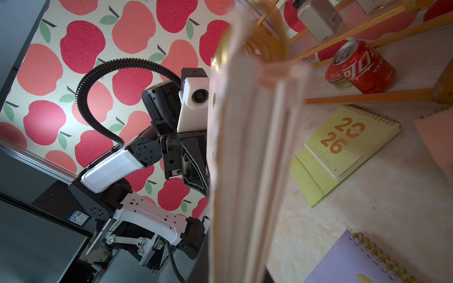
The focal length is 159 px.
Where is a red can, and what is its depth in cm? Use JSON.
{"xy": [362, 69], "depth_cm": 31.6}
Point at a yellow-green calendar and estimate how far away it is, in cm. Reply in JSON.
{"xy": [348, 147], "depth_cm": 33.1}
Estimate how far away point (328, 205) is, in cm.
31.3
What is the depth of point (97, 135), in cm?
69.9
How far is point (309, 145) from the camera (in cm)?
42.8
